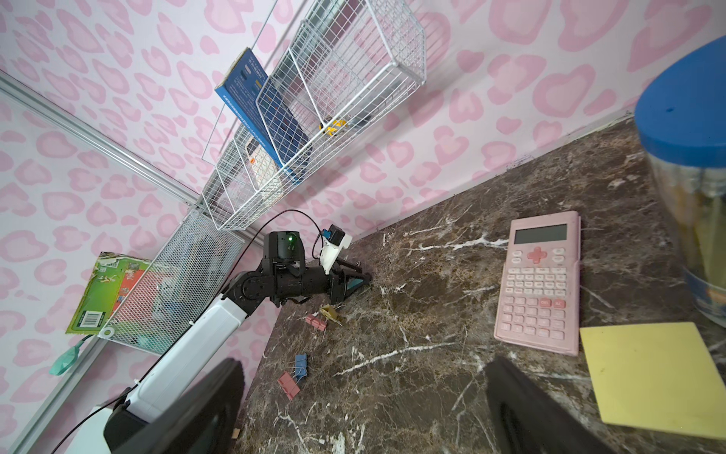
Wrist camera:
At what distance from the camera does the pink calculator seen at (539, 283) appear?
The pink calculator seen at (539, 283) sits 303 mm from the camera.
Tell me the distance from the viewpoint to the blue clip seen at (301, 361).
The blue clip seen at (301, 361) is at a depth of 606 mm.
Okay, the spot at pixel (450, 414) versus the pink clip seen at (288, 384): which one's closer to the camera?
Out of the spot at pixel (450, 414) and the pink clip seen at (288, 384), closest to the camera is the spot at pixel (450, 414).
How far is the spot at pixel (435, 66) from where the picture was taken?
The camera sees the spot at pixel (435, 66) at a depth of 396 mm.
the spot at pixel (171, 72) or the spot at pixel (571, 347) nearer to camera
Looking at the spot at pixel (171, 72) and the spot at pixel (571, 347), what sits nearer the lens is the spot at pixel (571, 347).
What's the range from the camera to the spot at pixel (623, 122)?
Relative to the camera, the spot at pixel (623, 122) sits at a depth of 343 mm.
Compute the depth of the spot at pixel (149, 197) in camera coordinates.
Looking through the camera, the spot at pixel (149, 197) is about 768 mm away.
